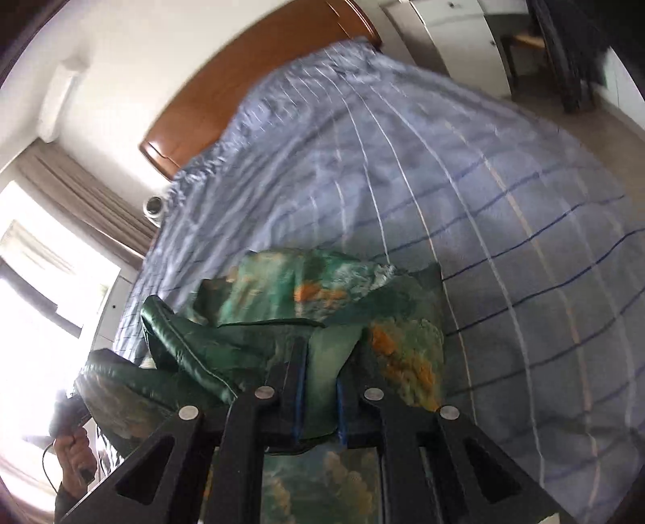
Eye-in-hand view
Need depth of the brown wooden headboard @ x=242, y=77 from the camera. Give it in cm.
106 centimetres
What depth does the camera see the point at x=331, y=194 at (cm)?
36 centimetres
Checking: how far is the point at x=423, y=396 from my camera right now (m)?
0.12 metres
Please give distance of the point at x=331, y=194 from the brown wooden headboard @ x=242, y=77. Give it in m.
1.36 metres
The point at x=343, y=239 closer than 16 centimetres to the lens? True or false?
false
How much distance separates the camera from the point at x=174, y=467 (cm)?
4 centimetres
